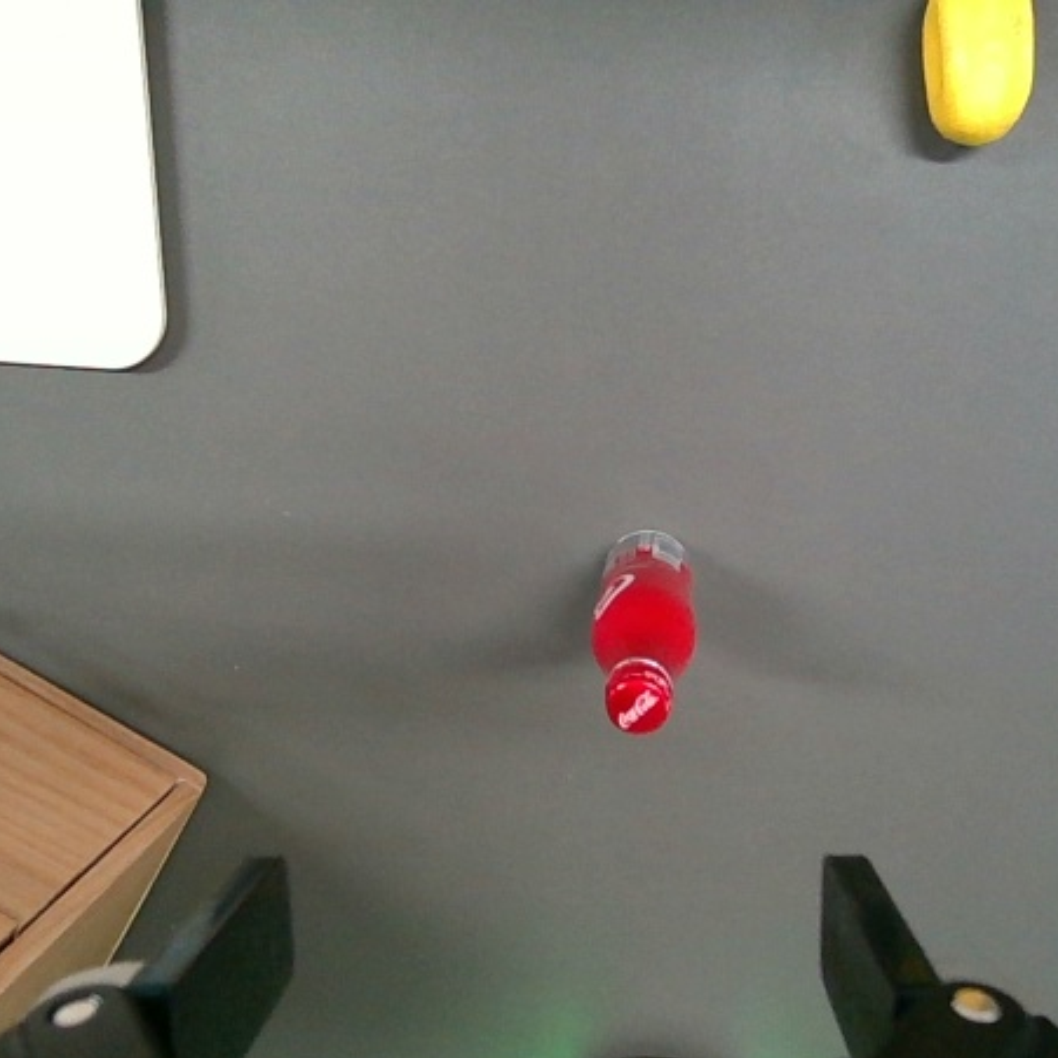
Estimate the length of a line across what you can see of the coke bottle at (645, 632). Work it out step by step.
Real span: about 4.9 cm
Edge pixels: (592, 632), (695, 632)
Apparent span = 695 - 592 = 103 px
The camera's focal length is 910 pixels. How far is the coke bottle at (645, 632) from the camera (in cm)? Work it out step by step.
Depth = focal length * real span / apparent span = 910 * 4.9 / 103 = 43.3 cm
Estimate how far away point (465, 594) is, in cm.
55.8
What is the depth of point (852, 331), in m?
0.501
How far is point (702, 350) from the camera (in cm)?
50.8
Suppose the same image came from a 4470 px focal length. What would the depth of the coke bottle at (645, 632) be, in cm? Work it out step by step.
Depth = focal length * real span / apparent span = 4470 * 4.9 / 103 = 212.7 cm
